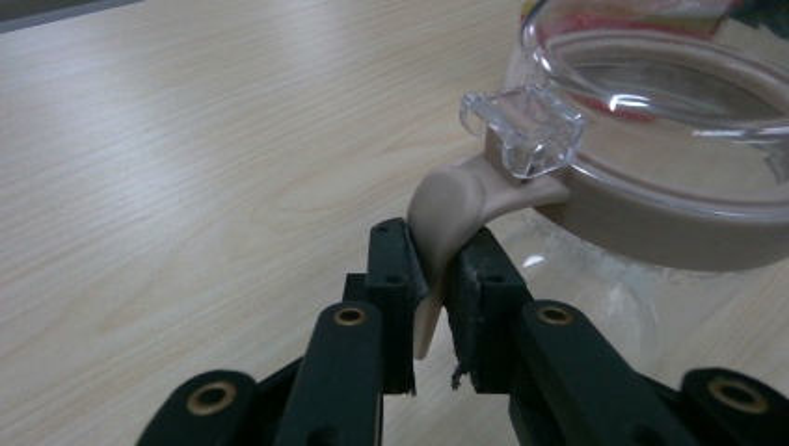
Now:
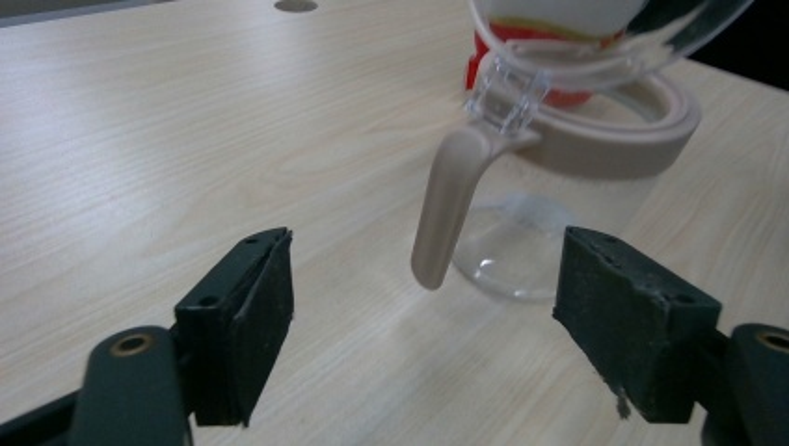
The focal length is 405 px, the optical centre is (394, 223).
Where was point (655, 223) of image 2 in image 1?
[769, 282]
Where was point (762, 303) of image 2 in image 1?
out of view
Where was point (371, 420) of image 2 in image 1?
out of view
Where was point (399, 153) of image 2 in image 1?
[422, 179]
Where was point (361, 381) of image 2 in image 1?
out of view
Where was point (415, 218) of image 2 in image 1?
hidden
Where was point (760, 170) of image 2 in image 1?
out of view
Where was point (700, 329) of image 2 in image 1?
on the gripper
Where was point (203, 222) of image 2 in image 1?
[179, 280]
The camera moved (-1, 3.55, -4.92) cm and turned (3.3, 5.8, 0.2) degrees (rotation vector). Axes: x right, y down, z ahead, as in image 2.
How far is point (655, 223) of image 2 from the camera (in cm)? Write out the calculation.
Same point in image 1: (769, 282)
Lens distortion: small
Corrected for the turn = (769, 282) rotated by (-3.3, -5.8, -0.2) degrees = (702, 299)
Disparity in y = 299 - 223 = 76 px
Pixels from centre = 299 - 223 = 76 px
Depth = (focal length × move down - pixels from centre × move ahead) / disparity = (405 × 3.55 - 76 × (-4.92)) / 76 = (1437.75 - (-373.92)) / 76 = 1811.67 / 76 = 23.8 cm
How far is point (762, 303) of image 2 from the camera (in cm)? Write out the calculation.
Same point in image 1: out of view, so can't triangulate
Depth by eye ≈ 20.0 cm
